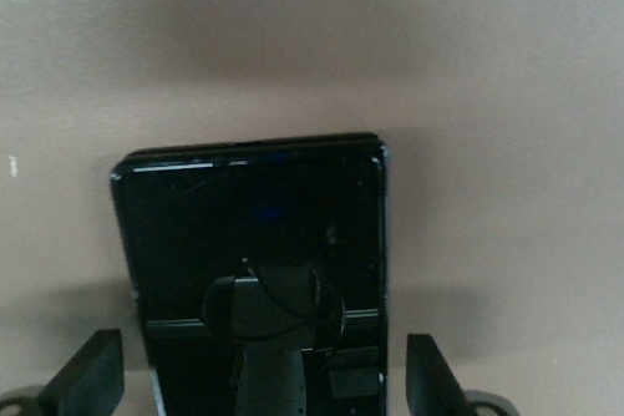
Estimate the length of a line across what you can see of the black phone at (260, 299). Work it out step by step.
Actual size ≈ 7.0 cm
Edges: (136, 299), (385, 299)
Size in pixels = 385 − 136 = 249 px
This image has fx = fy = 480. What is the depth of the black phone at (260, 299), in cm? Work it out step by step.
Distance = focal length × actual size / size in pixels = 480 × 7.0 / 249 = 13.5 cm
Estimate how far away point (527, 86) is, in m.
0.127
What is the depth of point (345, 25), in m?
0.120
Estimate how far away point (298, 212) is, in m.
0.127
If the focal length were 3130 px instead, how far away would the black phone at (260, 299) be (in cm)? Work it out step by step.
Distance = focal length × actual size / size in pixels = 3130 × 7.0 / 249 = 88.0 cm
